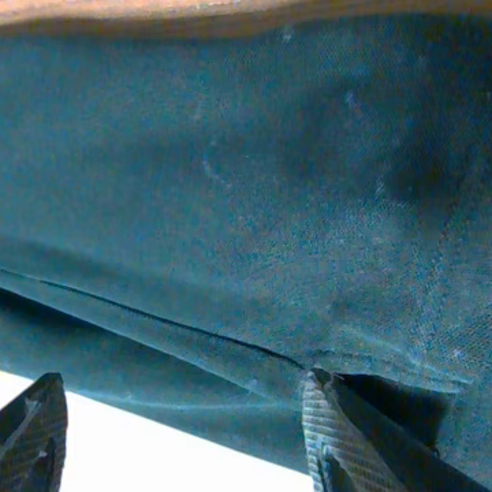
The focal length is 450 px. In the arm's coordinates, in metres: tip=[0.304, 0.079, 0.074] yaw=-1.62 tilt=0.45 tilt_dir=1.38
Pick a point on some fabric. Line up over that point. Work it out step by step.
Fabric: at (175, 220)
Where the gripper would land: (271, 277)
Offset right in the picture ≈ -0.038 m
Offset up in the picture ≈ 0.015 m
Picture right, in the arm's axes = (cos(yaw), sin(yaw)) = (cos(-1.62), sin(-1.62)) = (-0.049, -0.999)
Picture up, in the arm's axes = (-sin(yaw), cos(yaw)) = (0.999, -0.049)
Move = offset right × picture right + offset up × picture up = -0.038 × (-0.049, -0.999) + 0.015 × (0.999, -0.049) = (0.017, 0.037) m
New position = tip + move = (0.304, 0.079) + (0.017, 0.037) = (0.321, 0.116) m
Length of the move = √(0.017² + 0.037²) = 0.041 m
Lined up already (within 0.02 m)? 0.041 ≥ 0.02, so no
